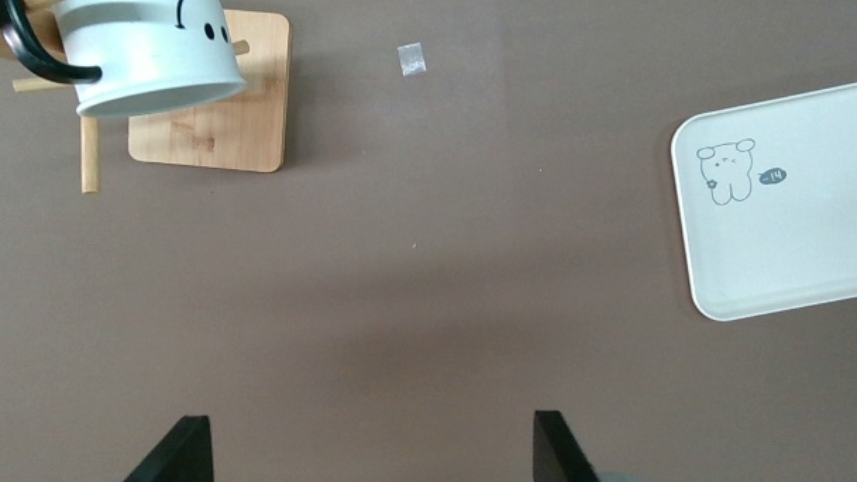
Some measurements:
Homework: given the wrist camera view, must the robot's hand move up or down to point directly at the white cup @ column 144, row 35? Answer in a sentence.
As shown by the wrist cam, the gripper reaches the white cup @ column 144, row 35 in aim by moving up.
Along the gripper's pointing direction, would the white cup @ column 144, row 35 lie beyond a 53 mm advance? Yes or no?
Yes
How far is the white cup @ column 144, row 35 displaced sideways from the gripper fingers? No need to be exact. Answer in a sentence.
Laterally, the white cup @ column 144, row 35 lies away from the gripper tips by 127 mm left.
